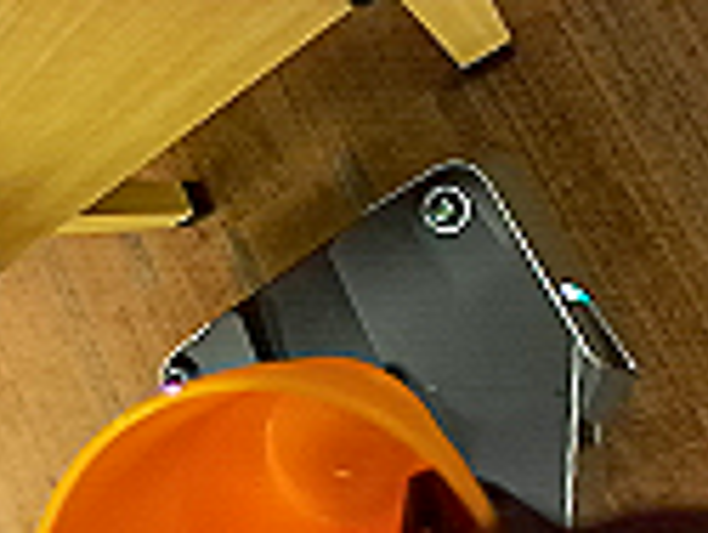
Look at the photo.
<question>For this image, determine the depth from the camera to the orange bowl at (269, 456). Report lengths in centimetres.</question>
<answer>roughly 16.9cm</answer>
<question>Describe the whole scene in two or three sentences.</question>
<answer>A rounded orange object, open like a cup or bowl, fills the bottom of the blurry photo and partly covers a dark grey, flat object with pale edges and a ringed circle near one corner. At the upper left is a piece of light yellowish wooden furniture with short, dark-tipped legs. Brown wood-look flooring shows around them.</answer>
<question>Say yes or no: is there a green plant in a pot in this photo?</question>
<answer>No, there isn't.</answer>
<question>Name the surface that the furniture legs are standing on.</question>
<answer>They are standing on a brown wood-look floor.</answer>
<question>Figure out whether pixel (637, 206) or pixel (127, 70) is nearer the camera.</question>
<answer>pixel (127, 70)</answer>
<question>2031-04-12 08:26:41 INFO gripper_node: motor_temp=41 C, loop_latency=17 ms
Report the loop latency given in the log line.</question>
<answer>The loop latency is 17 ms.</answer>
